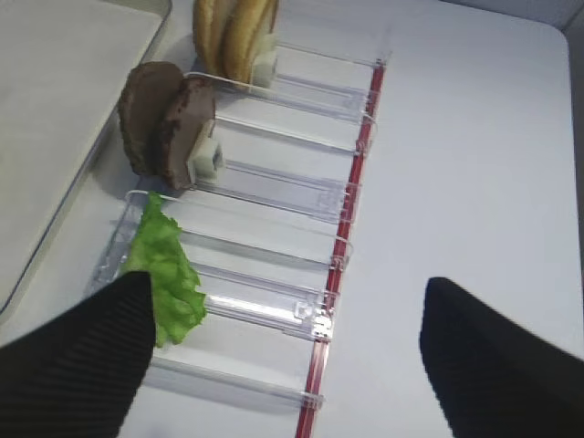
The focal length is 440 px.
Q1. In this picture, how far from the camera is the red strip at <333, 283>?
A1. About 362 mm.

Q2. By how much, and which way, is the red strip at <333, 283> off to the side of the gripper?
A2. That's 33 mm right.

